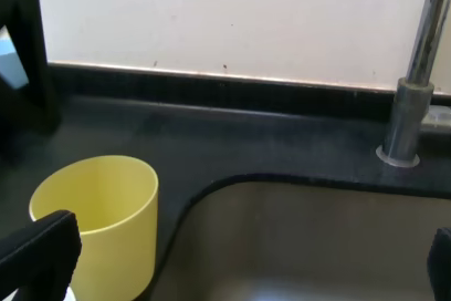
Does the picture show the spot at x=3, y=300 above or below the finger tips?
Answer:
below
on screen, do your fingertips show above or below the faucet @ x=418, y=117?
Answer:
below
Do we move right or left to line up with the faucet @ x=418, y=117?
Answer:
right
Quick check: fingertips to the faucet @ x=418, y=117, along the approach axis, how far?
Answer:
26.8 cm
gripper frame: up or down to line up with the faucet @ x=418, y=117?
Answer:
down
